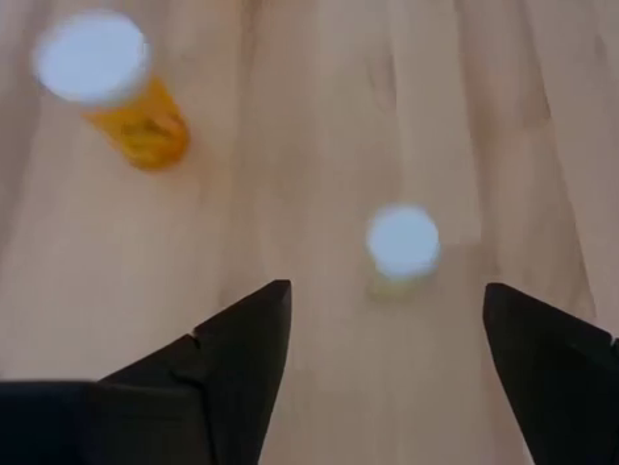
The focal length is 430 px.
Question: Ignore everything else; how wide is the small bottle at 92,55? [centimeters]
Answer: Close to 3.9 cm.

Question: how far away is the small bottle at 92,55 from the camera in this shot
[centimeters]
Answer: Looks like 17.6 cm.

